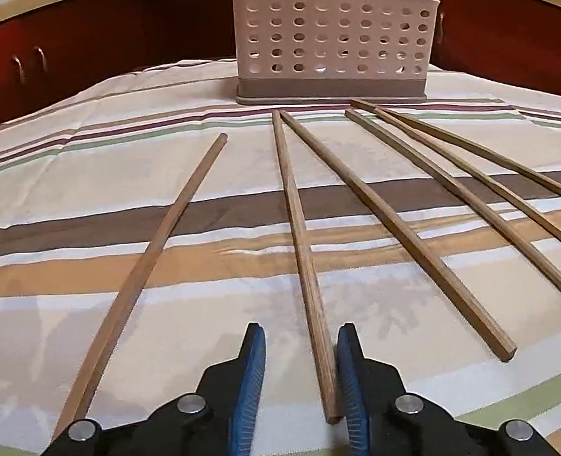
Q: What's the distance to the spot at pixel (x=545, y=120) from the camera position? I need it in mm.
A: That's 314 millimeters.
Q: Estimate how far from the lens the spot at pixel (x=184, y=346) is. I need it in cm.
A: I'd say 13.0 centimeters.
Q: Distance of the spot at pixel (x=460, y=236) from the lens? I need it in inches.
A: Close to 6.8 inches.
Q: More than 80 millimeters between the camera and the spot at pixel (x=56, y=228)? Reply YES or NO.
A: YES.
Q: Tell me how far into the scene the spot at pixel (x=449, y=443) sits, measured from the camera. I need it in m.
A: 0.057 meters from the camera.
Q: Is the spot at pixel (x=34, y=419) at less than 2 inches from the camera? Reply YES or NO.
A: NO.
